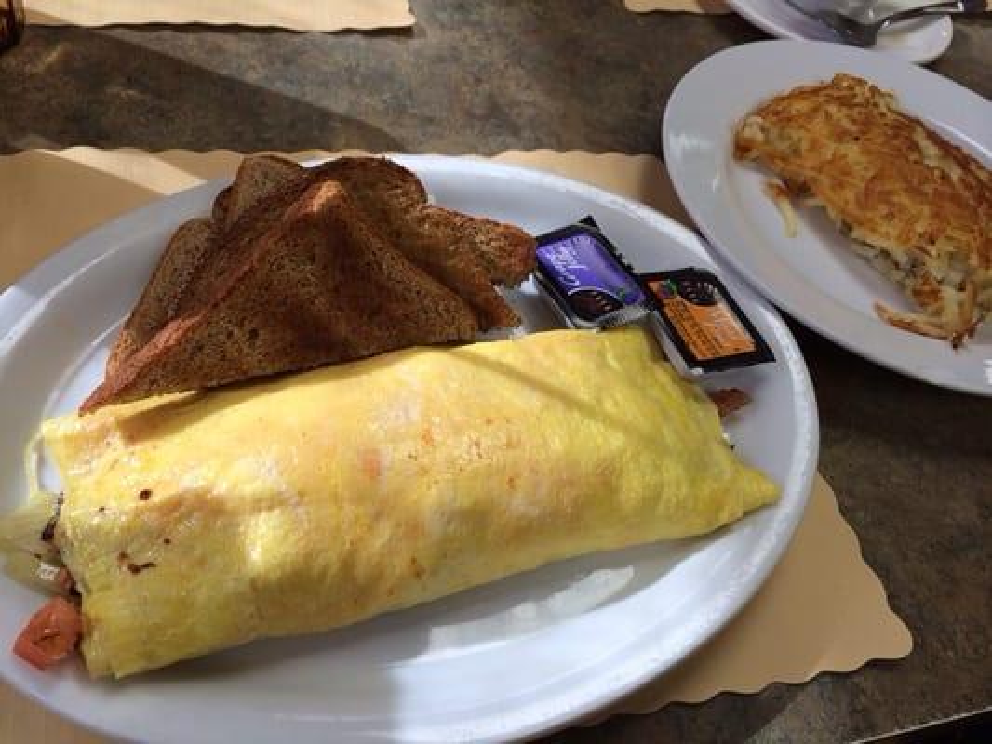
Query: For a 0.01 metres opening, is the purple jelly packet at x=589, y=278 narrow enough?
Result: No
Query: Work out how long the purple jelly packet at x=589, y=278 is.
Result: 0.044 metres
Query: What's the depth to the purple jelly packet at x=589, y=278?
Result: 0.540 metres
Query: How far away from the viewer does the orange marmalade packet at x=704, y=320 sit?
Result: 0.538 metres
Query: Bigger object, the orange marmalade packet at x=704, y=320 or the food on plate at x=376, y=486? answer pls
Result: The food on plate
